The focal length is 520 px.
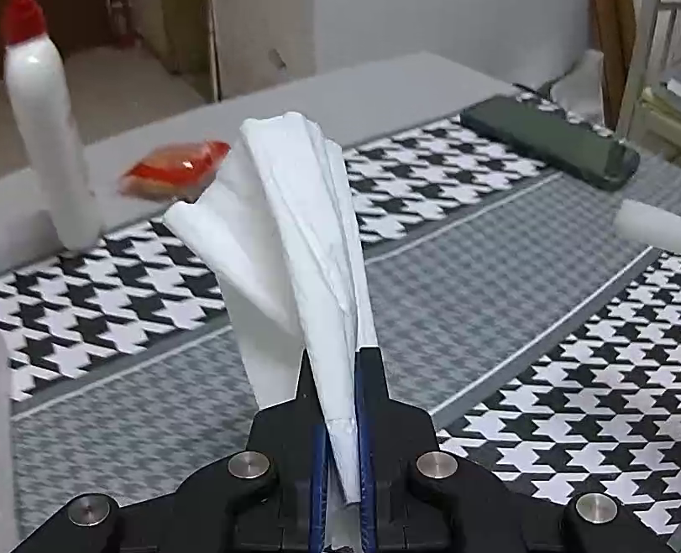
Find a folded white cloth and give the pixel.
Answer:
[289,233]

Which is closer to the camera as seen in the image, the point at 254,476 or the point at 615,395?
the point at 254,476

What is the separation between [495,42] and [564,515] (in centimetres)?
192.3

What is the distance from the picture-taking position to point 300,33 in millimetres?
1379

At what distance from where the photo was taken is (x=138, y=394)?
246 mm

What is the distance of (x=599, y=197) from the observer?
14.68 inches

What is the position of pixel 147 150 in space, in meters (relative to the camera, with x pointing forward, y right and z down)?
(0.436, -0.175, -0.112)

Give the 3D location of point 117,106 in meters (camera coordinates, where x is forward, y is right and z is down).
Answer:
(2.369, -1.143, -0.848)

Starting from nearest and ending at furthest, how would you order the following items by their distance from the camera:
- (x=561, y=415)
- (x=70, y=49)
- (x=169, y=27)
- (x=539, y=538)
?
(x=539, y=538), (x=561, y=415), (x=169, y=27), (x=70, y=49)

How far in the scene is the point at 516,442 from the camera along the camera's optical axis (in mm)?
224

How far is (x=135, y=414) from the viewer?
0.238 m

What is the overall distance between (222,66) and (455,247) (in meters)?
1.948

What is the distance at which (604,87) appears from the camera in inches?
76.50

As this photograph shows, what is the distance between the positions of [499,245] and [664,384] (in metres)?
0.142

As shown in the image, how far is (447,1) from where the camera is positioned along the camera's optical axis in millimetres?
1472

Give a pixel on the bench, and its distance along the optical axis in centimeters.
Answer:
(503, 251), 32.6 centimeters

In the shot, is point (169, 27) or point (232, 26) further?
point (169, 27)

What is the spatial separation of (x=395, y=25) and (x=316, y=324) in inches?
60.53

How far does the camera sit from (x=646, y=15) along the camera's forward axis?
3.499 feet
